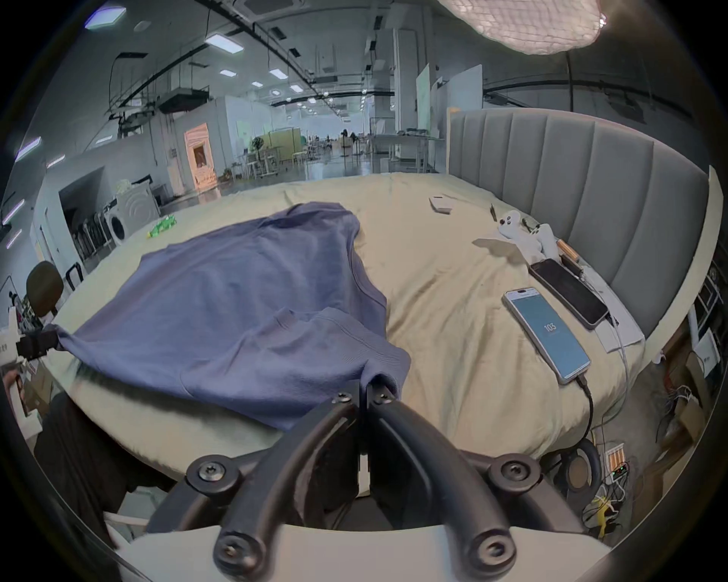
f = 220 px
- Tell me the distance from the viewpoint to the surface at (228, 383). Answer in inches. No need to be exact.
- 6in
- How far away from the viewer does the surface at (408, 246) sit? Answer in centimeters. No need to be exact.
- 38cm
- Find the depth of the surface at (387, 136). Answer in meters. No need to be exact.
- 2.54m
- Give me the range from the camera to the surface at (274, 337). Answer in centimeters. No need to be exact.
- 20cm
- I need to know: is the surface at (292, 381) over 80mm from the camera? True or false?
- true
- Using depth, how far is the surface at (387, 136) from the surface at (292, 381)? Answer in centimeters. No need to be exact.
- 330cm
